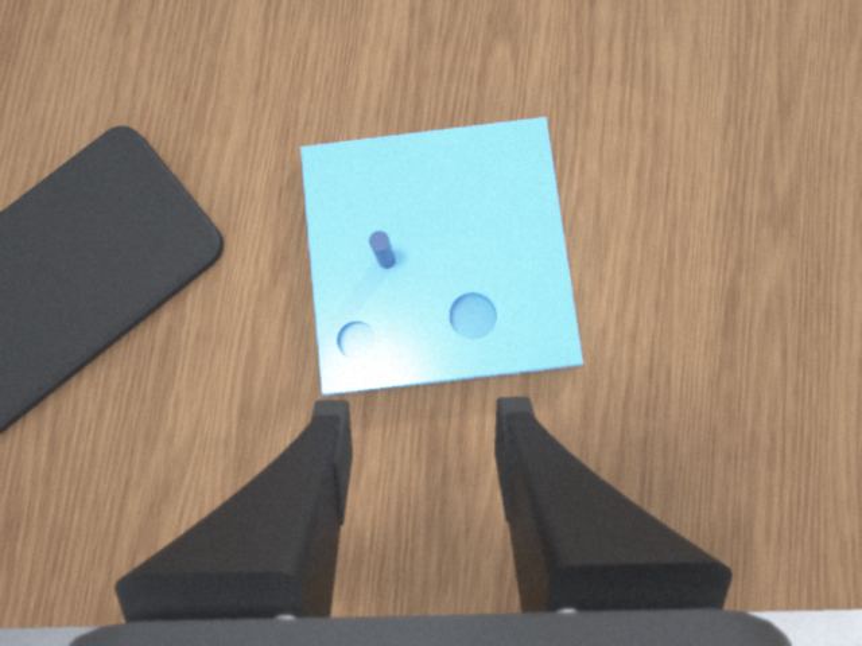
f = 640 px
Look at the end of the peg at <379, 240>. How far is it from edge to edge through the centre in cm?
0.7
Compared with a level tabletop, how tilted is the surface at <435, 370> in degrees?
0
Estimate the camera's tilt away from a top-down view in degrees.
9
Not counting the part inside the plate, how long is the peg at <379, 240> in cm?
2.6
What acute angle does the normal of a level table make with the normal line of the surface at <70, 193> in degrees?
0
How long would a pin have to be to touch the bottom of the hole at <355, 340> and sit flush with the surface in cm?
0.7
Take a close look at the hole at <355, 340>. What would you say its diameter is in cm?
1.5
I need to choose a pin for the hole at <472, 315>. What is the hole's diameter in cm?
1.8
